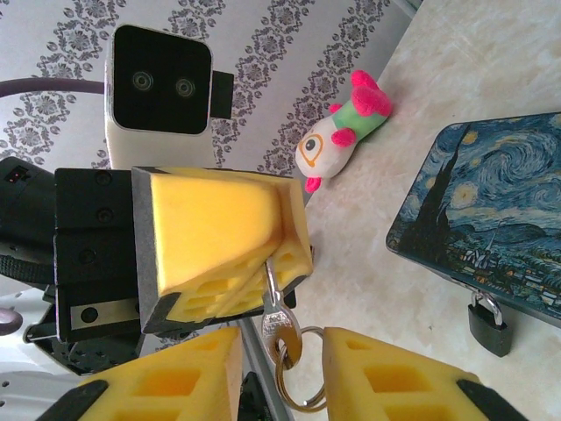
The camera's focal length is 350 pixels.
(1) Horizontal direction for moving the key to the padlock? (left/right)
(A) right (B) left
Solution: A
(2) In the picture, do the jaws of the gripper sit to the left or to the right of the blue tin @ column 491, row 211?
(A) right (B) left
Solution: B
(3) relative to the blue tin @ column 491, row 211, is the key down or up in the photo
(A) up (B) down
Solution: B
